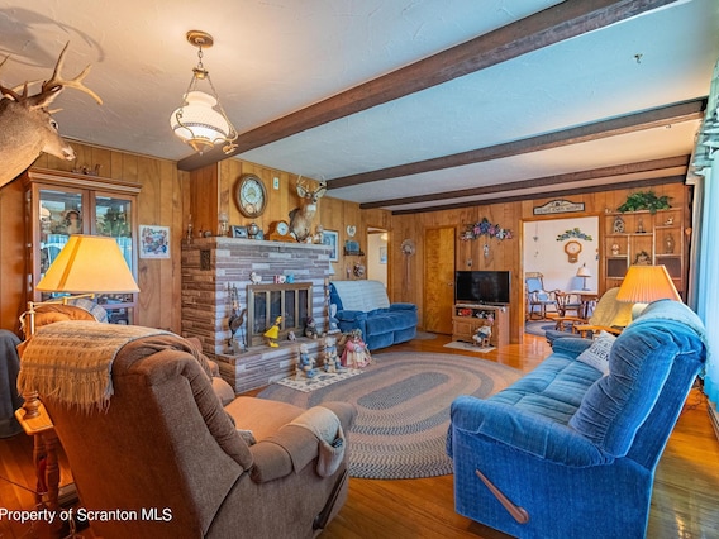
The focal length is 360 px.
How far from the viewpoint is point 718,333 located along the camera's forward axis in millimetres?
2866

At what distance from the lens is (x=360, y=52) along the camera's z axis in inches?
81.2

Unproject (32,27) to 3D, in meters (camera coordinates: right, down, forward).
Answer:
(-1.69, -1.25, 1.81)

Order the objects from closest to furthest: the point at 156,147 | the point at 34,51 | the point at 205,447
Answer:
the point at 205,447, the point at 34,51, the point at 156,147

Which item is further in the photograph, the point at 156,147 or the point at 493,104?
the point at 156,147

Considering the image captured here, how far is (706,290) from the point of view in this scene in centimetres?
336

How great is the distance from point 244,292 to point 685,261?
18.8 ft

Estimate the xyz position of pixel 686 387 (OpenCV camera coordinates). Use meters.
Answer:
(1.25, 0.45, 1.41)

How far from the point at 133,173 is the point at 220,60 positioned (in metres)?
2.35

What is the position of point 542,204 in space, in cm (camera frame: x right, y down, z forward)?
(298, -106, 595)

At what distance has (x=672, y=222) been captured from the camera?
4.99 meters

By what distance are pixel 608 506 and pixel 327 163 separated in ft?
13.0

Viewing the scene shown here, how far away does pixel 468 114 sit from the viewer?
9.69 feet

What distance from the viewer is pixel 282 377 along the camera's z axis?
4078 mm

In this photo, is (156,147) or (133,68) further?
(156,147)

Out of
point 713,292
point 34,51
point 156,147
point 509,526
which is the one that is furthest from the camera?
point 156,147

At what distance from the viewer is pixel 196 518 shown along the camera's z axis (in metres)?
1.06

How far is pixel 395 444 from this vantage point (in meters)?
2.58

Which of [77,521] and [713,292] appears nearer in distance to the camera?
[77,521]

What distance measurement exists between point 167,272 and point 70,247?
2431 mm

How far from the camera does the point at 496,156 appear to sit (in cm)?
375

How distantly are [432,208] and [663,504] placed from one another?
224 inches

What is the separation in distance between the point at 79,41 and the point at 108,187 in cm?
174
